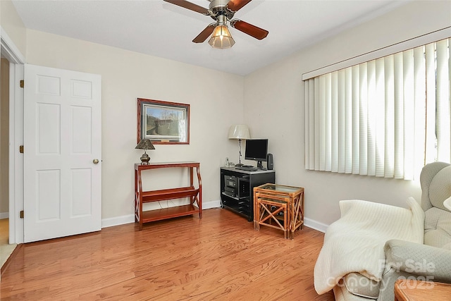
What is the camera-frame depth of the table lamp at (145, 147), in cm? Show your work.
Opposite edges: (145, 139), (145, 164)
Real span across the line of sight ~ 36.0 cm
Span in the image = 164 - 139 = 25 px
Focal length ~ 210 px
Depth = focal length * real span / span in the image = 210 * 36.0 / 25 = 302.4 cm
